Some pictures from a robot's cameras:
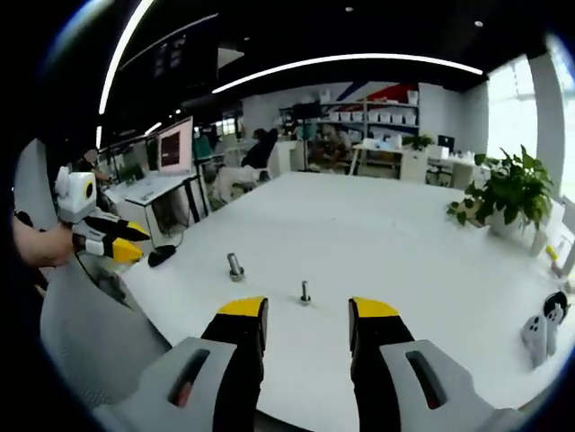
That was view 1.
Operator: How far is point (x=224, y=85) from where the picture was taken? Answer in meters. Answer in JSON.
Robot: {"answer_m": 4.127}
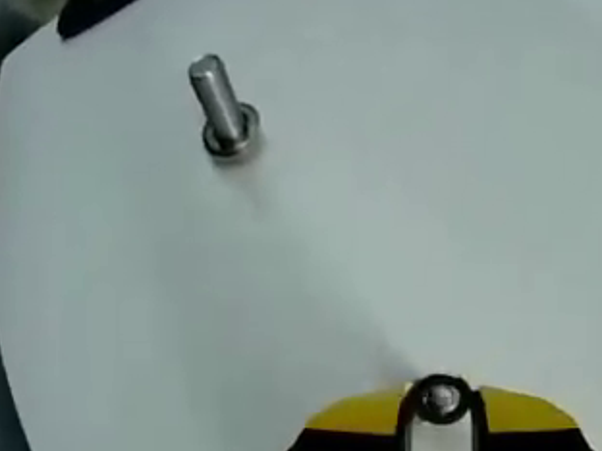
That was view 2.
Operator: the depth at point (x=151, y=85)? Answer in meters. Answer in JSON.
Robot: {"answer_m": 0.293}
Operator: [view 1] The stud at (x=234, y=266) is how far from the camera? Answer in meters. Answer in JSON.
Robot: {"answer_m": 0.397}
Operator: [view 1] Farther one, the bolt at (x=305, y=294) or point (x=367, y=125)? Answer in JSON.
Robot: {"answer": "point (x=367, y=125)"}
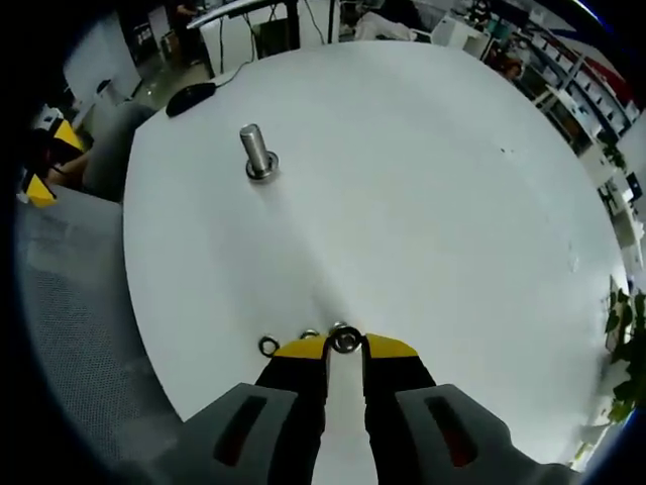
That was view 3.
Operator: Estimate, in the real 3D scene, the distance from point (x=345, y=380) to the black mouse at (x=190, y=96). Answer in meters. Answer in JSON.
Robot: {"answer_m": 0.502}
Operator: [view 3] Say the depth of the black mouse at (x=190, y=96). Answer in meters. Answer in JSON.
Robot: {"answer_m": 0.265}
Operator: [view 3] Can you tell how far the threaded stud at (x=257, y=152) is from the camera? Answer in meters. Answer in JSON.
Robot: {"answer_m": 0.179}
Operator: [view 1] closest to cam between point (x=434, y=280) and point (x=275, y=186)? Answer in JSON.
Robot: {"answer": "point (x=434, y=280)"}
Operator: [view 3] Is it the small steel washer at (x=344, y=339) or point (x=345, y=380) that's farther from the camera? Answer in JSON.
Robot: {"answer": "point (x=345, y=380)"}
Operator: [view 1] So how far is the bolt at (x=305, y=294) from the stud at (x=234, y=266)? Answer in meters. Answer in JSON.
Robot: {"answer_m": 0.170}
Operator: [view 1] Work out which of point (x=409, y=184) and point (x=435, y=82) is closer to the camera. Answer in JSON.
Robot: {"answer": "point (x=409, y=184)"}
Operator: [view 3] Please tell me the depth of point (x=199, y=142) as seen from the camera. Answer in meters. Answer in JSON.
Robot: {"answer_m": 0.240}
